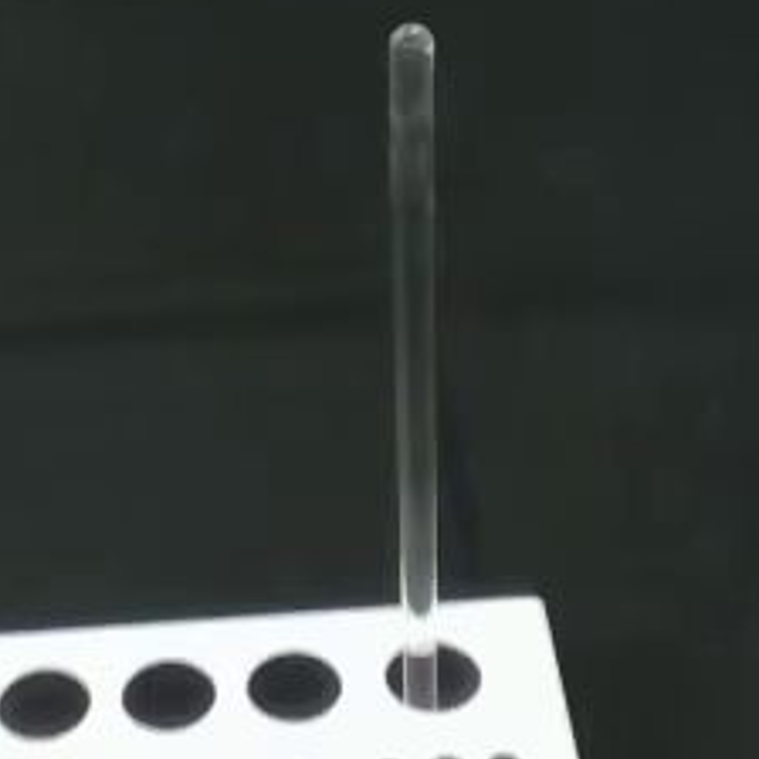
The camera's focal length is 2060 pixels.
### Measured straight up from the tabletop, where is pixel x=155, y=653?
It's 8.9cm up.

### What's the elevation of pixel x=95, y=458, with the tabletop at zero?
It's 0.0cm up.

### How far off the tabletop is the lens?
The camera is at 46.2cm.

